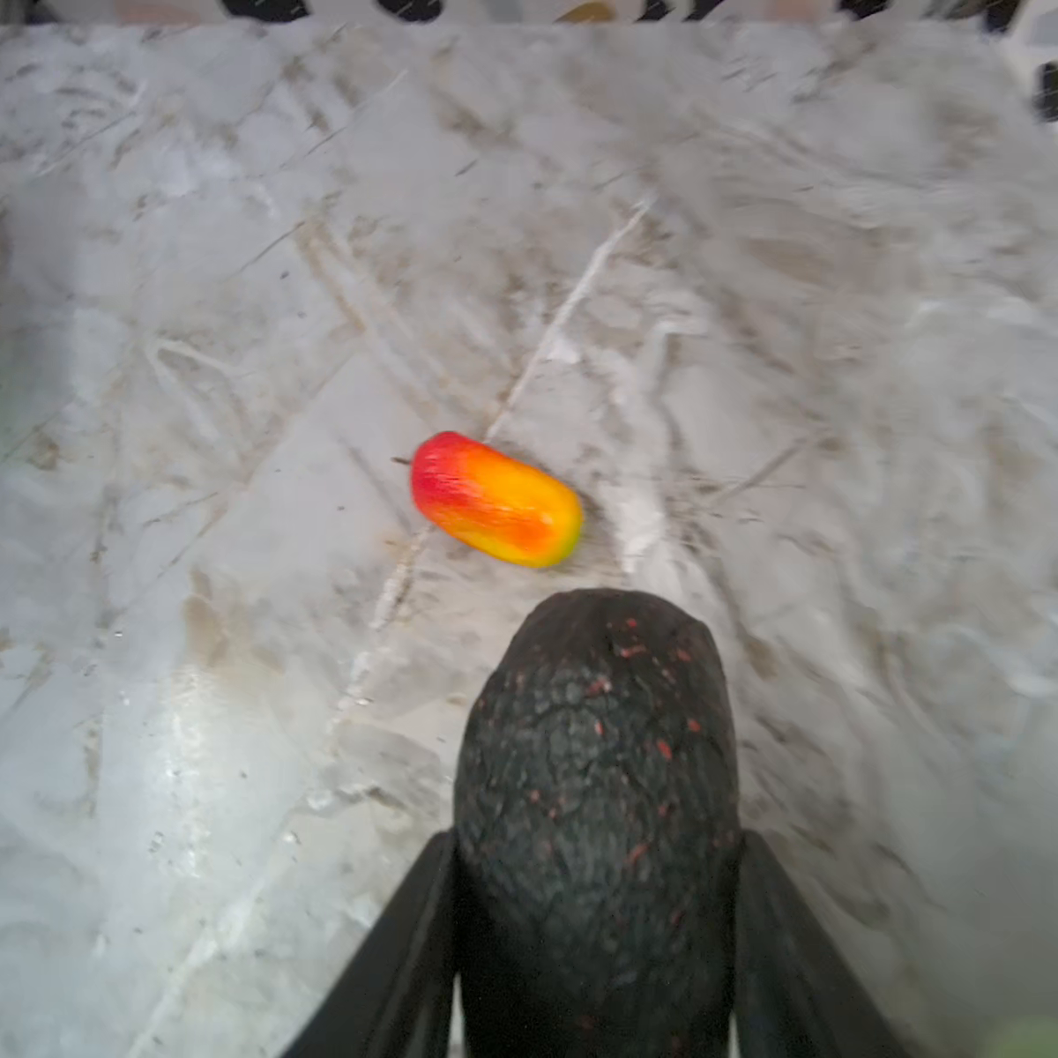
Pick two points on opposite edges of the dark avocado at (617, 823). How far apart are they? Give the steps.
Physical size ≈ 4.2 cm
Endpoints: (455, 823), (739, 823)
Size in the image = 739 - 455 = 284 px
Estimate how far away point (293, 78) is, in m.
0.364
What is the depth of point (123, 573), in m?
0.248
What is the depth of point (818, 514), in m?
0.309
